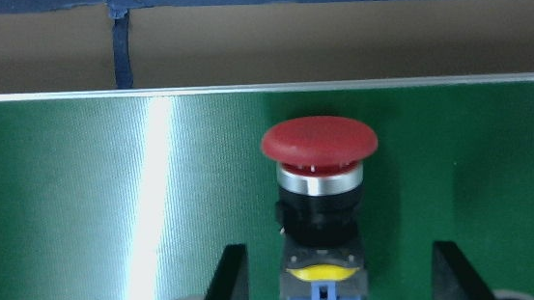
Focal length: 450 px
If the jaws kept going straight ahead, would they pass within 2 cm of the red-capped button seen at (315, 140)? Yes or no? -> no
